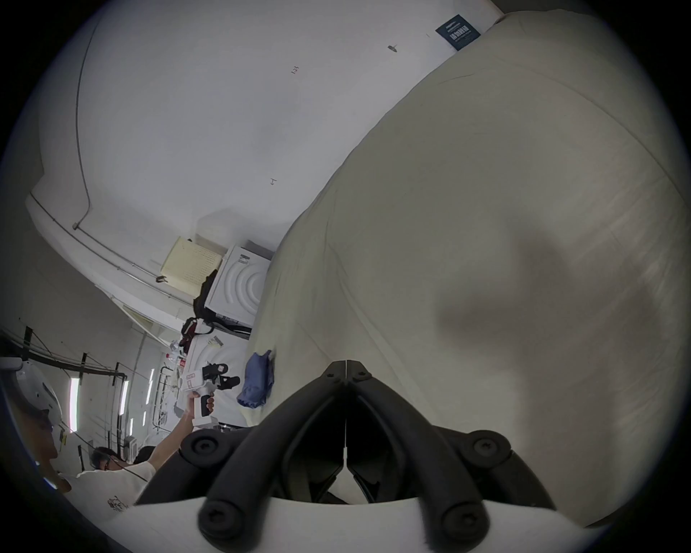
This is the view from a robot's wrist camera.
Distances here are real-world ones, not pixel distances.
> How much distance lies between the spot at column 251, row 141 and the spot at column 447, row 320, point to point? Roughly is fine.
around 1245 mm
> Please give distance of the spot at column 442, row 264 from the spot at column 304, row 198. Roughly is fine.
around 1177 mm
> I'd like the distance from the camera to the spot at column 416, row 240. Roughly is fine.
around 272 mm
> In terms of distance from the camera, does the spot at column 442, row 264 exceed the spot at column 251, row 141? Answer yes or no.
no
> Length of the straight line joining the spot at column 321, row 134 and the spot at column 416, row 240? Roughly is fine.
around 938 mm
